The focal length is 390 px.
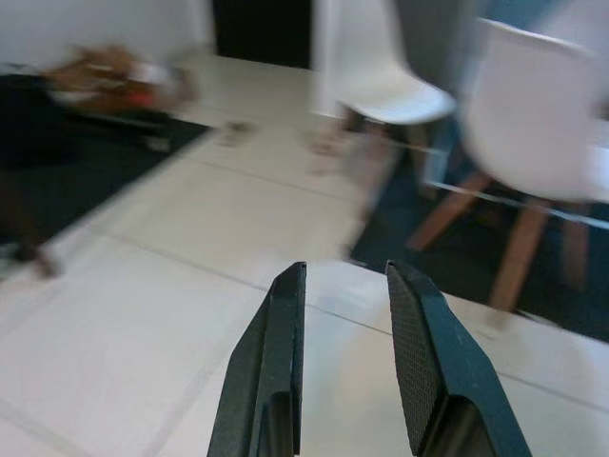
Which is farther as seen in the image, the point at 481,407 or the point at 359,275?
the point at 359,275

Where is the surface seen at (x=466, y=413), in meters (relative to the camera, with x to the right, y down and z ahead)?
(0.028, 0.032, 0.065)

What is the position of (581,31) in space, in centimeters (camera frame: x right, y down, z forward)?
(67.9, -47.4, 94.0)

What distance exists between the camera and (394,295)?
101 mm

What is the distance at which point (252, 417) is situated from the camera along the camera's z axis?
0.063 metres

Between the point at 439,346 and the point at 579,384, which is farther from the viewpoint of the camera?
the point at 579,384

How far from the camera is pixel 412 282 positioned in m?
0.092

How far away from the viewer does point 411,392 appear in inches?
3.20

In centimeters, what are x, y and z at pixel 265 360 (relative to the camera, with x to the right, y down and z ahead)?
(-0.7, 2.5, 7.1)

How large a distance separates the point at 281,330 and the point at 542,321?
1.111 metres

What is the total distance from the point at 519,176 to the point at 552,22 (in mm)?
444

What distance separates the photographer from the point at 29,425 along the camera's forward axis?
31.32 inches

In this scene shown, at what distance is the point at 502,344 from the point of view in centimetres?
92.4

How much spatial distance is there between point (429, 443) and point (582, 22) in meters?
1.200

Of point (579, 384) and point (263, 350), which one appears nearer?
point (263, 350)

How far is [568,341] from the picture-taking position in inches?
36.51

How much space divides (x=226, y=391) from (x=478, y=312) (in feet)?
3.447

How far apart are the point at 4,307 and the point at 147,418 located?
54.7 centimetres

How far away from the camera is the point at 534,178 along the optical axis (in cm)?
79.3

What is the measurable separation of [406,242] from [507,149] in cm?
46.3

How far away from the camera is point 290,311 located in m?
0.082
